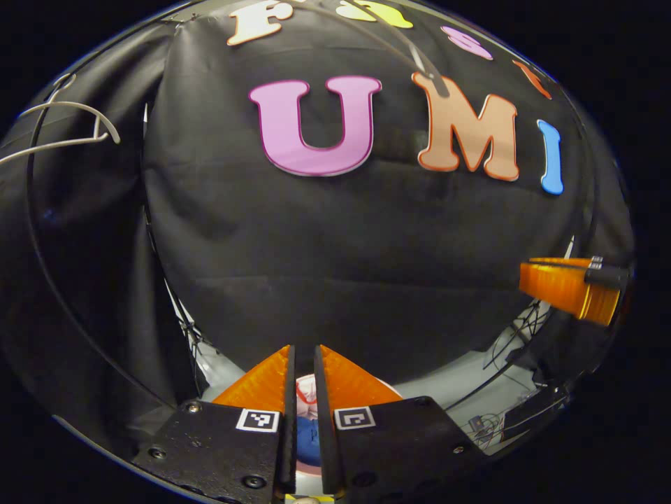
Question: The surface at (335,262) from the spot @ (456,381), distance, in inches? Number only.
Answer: 36.7

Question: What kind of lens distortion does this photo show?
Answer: It shows strong fisheye distortion, with a curved view and dark corners.

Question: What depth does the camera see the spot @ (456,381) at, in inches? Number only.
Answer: 31.3

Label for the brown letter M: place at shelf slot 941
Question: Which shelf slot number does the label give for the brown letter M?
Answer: The label gives shelf slot 941.

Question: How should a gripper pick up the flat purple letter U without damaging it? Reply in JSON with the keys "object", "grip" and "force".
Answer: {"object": "purple letter U", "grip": "pinch one of its upright arms by the edges", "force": "gentle"}

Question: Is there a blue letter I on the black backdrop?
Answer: Yes, a blue letter I is on the right side of the backdrop.

